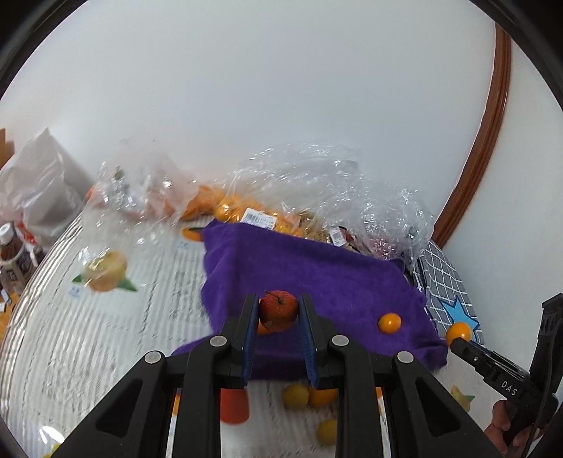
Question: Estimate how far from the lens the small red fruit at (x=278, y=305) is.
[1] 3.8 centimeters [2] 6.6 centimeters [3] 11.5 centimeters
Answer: [3] 11.5 centimeters

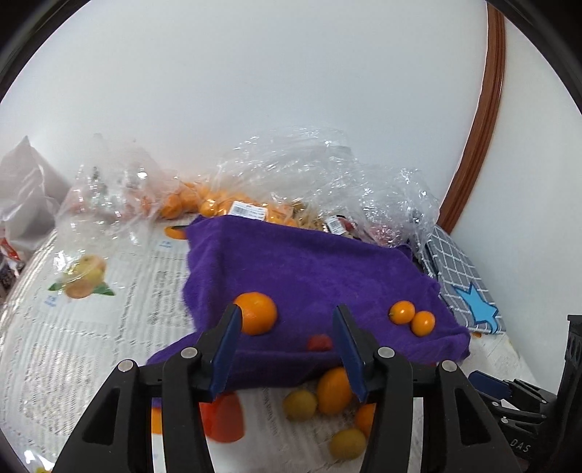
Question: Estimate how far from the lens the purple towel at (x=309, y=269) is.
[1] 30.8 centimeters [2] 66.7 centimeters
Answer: [1] 30.8 centimeters

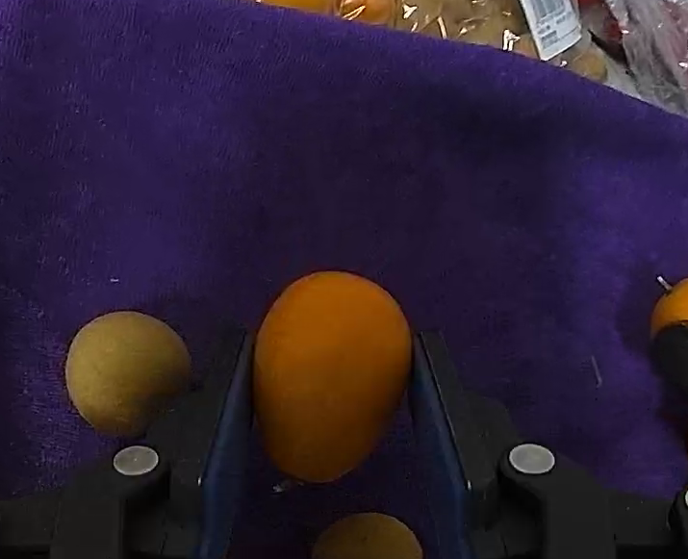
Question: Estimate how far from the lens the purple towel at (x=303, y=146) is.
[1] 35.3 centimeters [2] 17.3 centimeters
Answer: [2] 17.3 centimeters

